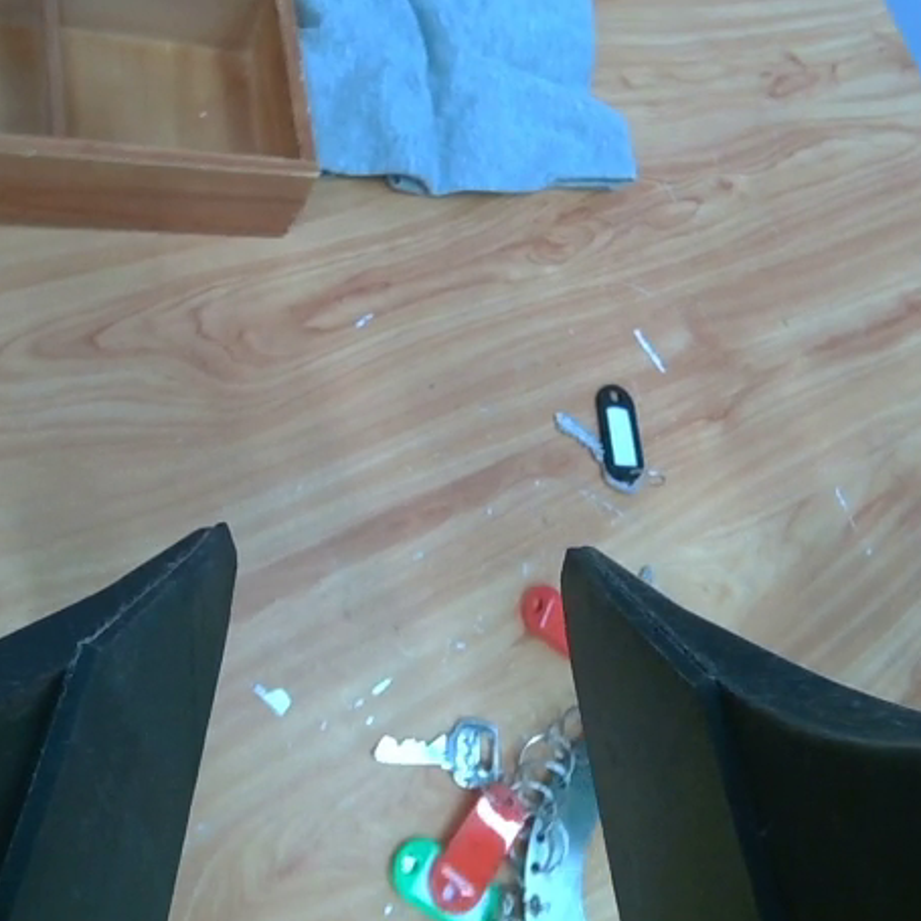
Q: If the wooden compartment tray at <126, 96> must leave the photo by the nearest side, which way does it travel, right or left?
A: left
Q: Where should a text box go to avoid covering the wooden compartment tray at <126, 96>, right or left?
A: right
